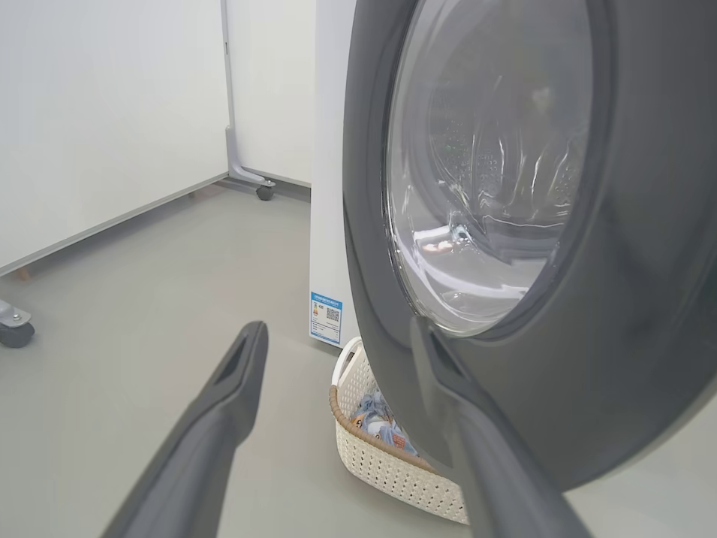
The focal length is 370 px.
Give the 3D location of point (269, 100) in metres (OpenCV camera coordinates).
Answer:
(-0.270, -0.515, 1.115)

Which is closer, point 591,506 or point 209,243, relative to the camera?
point 591,506

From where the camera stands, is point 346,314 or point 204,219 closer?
point 346,314

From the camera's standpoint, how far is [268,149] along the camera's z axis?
120.7cm

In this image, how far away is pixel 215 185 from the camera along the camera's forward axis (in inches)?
54.96

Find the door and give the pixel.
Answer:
[638, 337]

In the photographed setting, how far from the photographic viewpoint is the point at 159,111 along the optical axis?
96.1cm

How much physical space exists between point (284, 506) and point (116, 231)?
93.6cm

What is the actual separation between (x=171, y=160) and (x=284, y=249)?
42.5cm

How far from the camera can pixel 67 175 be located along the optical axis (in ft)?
2.646

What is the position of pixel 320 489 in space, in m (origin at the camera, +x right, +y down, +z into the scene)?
(-0.054, 0.312, 0.531)

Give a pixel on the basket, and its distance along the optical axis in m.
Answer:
(377,464), 0.479 m

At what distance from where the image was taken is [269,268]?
969mm

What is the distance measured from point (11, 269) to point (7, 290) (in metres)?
0.069

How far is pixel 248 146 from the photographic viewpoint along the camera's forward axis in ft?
4.030

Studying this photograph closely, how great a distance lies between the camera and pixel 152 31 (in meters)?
0.866

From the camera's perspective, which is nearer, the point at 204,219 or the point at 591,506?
the point at 591,506

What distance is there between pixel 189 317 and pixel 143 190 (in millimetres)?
449

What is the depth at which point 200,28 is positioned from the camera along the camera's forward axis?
3.233 feet
